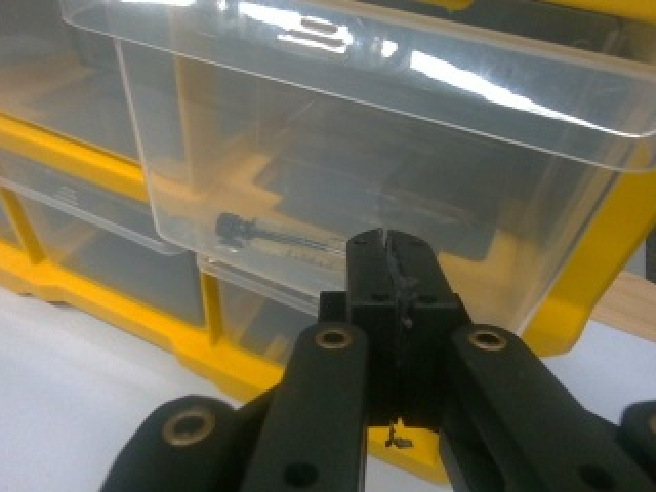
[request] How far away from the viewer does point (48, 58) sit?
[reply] Estimated at 6.4 in.
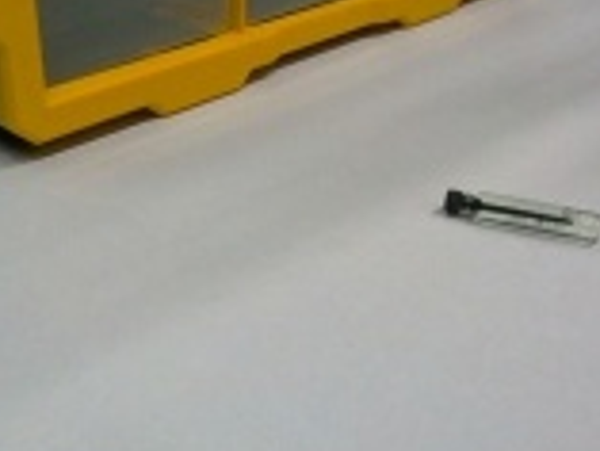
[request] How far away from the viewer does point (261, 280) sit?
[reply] Estimated at 10.5 in.
